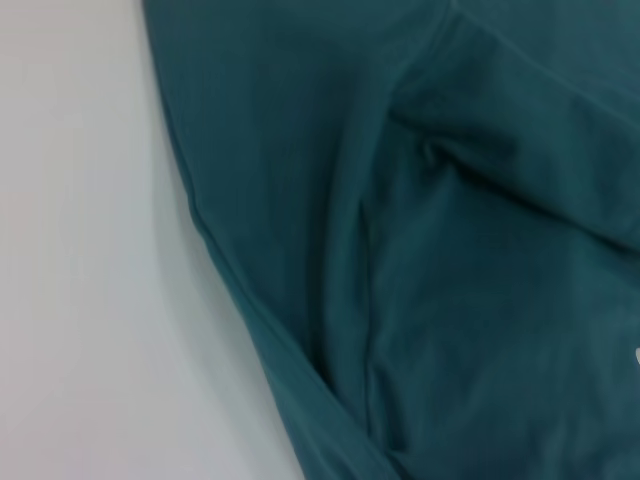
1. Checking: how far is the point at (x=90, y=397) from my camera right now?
7.6in
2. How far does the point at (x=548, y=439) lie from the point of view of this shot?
9.5in
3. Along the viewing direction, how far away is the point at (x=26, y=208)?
8.4in
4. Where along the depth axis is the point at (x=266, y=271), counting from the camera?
9.2in
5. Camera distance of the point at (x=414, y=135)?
11.5in
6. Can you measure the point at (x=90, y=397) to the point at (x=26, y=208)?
2.8in
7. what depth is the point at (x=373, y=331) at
9.2in
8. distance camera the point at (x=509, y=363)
9.9in
